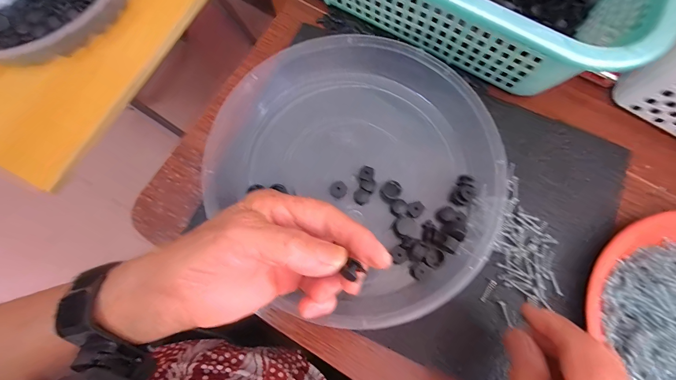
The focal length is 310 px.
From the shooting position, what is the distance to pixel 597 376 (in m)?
0.160

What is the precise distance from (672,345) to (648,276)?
1.92 inches

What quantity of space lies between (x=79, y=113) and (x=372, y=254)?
1.112ft

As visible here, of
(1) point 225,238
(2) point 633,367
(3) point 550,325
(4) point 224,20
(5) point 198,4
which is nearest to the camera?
(1) point 225,238

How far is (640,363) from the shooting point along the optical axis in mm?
234

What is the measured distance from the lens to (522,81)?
0.275 meters

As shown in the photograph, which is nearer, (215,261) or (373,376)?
(215,261)

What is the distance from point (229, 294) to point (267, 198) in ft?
0.210

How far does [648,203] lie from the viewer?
285 millimetres

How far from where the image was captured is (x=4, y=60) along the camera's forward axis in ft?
0.958

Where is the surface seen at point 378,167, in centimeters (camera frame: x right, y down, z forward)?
(3.7, -2.1, 28.7)

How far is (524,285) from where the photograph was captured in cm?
26.0

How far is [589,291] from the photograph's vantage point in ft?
0.814

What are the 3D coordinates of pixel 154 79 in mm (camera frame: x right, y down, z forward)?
(-492, -298, 844)

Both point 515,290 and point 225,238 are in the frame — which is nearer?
point 225,238

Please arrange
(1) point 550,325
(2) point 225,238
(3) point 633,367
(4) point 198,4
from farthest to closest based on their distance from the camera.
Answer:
(4) point 198,4 > (3) point 633,367 > (1) point 550,325 > (2) point 225,238

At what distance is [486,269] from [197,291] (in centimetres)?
22.4

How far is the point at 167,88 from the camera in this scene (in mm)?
899

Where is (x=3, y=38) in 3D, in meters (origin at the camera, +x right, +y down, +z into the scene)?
(-0.339, -0.154, 0.319)

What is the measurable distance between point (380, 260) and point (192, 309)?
11.3 centimetres

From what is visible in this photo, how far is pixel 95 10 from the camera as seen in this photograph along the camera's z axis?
11.67 inches

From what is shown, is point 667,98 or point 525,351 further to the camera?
point 667,98

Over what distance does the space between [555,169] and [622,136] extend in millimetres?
100
